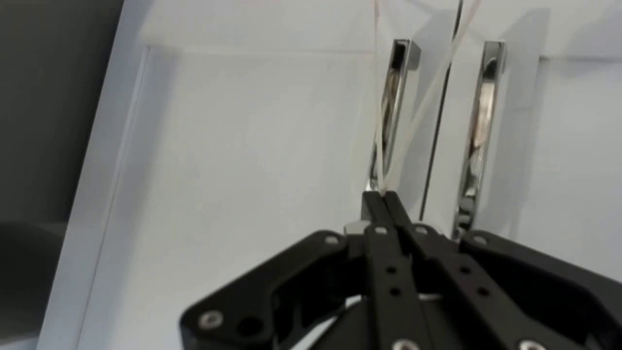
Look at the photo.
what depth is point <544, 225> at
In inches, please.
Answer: Approximately 9.9 inches.
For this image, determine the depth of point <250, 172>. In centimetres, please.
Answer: It's roughly 34.4 centimetres from the lens.
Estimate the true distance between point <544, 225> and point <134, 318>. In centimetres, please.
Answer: roughly 39.8 centimetres
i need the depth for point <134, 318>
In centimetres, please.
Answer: Depth: 38.4 centimetres.
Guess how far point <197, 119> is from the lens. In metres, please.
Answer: 0.372 metres from the camera.
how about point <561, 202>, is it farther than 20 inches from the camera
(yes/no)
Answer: No.
